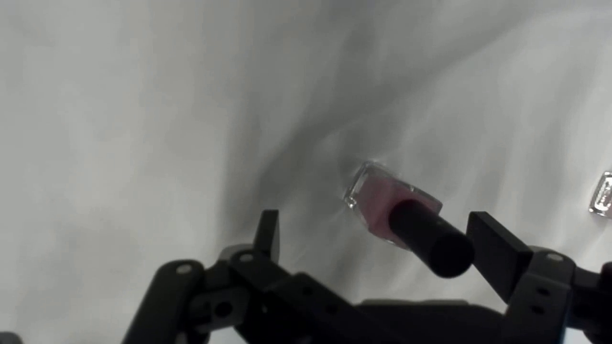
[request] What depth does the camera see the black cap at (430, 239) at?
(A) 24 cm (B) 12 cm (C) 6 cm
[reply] B
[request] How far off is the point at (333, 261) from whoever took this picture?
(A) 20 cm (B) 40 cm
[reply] A
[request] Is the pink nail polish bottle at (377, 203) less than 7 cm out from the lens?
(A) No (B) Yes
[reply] A
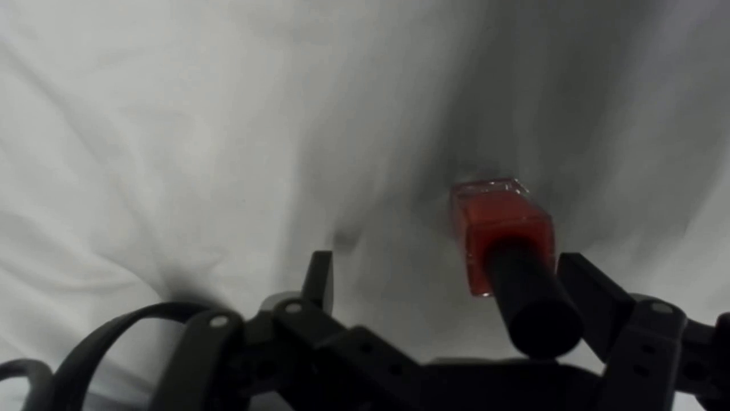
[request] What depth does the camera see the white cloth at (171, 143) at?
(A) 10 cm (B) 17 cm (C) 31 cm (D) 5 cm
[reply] B
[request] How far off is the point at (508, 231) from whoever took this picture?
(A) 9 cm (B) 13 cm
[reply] B
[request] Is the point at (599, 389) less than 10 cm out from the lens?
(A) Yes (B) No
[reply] A
